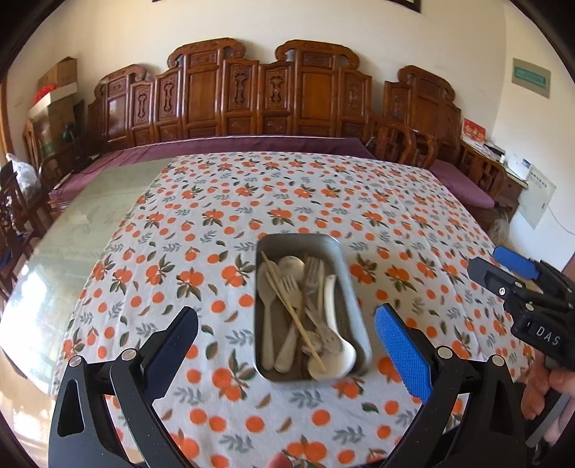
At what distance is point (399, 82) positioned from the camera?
103.2cm

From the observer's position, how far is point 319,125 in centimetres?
120.7

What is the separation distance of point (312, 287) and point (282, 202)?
0.757 feet

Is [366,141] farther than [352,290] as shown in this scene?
Yes

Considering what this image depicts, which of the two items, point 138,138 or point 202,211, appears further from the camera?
point 138,138

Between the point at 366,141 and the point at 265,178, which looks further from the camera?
the point at 366,141

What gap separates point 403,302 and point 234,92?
137.1 cm

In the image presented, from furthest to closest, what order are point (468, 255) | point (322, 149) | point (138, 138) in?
point (138, 138), point (322, 149), point (468, 255)

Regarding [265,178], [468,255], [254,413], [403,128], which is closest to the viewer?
[254,413]

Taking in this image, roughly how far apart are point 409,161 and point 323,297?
2.700 feet

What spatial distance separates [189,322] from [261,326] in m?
0.183

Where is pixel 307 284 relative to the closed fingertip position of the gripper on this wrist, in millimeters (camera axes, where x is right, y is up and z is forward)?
(31, -23, 192)

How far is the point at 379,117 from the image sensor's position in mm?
999

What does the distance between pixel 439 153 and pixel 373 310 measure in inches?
62.20

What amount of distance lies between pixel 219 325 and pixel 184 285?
9.2 centimetres

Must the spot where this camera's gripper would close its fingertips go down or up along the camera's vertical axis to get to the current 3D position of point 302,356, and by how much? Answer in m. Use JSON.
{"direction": "down", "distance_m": 0.101}

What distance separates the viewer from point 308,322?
0.900 ft

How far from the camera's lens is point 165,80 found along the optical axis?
3.216ft

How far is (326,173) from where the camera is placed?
0.609 meters

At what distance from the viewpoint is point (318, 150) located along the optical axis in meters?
1.035

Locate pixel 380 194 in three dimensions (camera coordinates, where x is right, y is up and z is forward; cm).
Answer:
(25.2, 13.6, 54.8)

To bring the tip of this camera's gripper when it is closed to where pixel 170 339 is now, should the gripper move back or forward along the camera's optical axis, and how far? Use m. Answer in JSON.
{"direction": "back", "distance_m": 0.049}

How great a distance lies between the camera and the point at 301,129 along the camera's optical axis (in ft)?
4.004

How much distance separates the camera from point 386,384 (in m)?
0.219

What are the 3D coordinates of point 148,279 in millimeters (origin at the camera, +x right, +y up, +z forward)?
(-230, -58, 313)

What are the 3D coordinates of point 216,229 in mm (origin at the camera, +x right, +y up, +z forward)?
(-135, 29, 409)

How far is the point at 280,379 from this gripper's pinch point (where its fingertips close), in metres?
0.154
